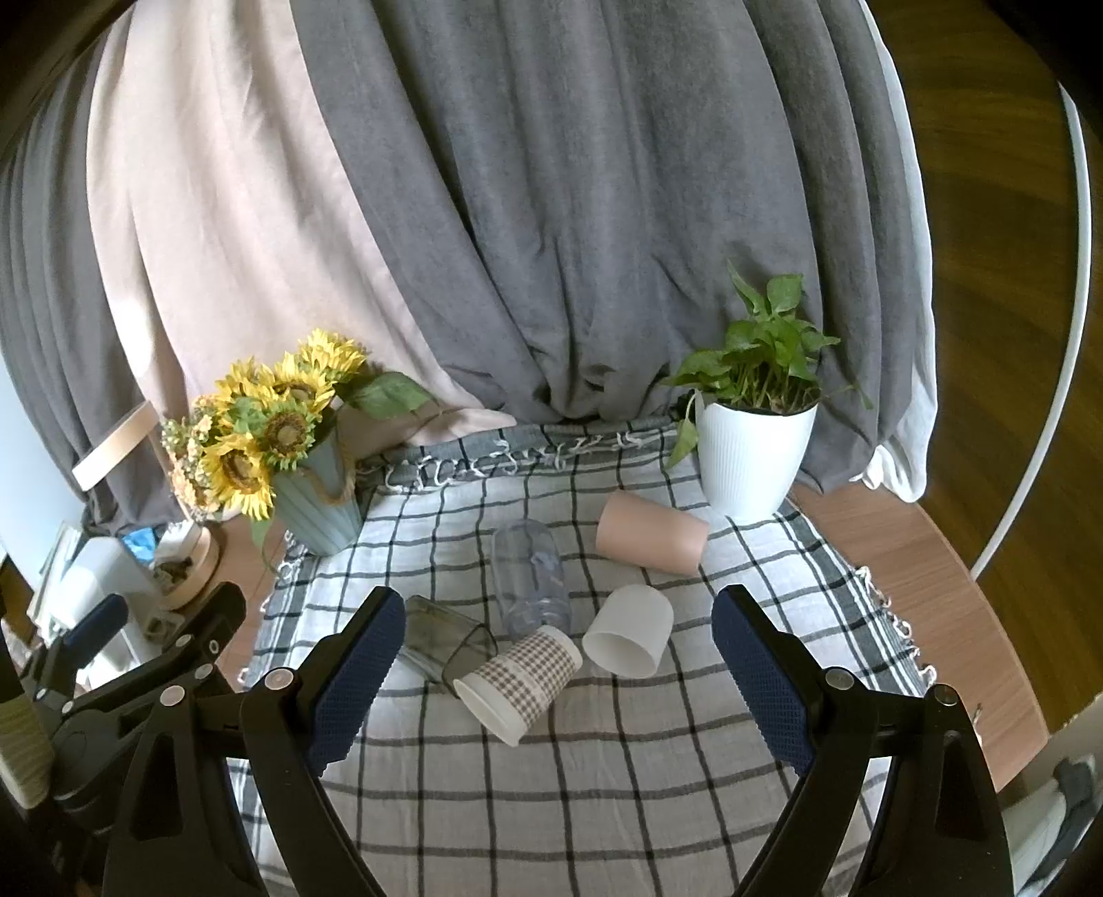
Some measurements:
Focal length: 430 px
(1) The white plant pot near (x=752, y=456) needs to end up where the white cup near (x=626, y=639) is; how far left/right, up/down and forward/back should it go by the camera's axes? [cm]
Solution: 14.2 centimetres to the left, then 14.9 centimetres down, then 8.1 centimetres back.
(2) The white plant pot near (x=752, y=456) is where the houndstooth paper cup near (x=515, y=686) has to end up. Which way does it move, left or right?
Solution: Right.
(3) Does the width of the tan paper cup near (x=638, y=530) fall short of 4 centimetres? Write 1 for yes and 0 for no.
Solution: 0
